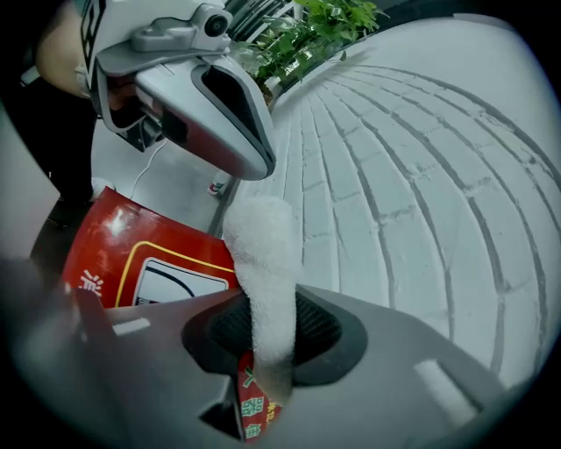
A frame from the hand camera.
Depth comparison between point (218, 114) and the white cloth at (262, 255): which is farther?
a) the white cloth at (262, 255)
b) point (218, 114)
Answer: a
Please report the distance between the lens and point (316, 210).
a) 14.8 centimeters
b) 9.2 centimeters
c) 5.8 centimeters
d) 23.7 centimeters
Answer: d
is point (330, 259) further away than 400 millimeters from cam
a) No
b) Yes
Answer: a
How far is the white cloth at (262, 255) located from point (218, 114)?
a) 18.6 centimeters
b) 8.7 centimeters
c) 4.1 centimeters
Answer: b
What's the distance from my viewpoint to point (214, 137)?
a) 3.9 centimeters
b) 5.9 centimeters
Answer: b
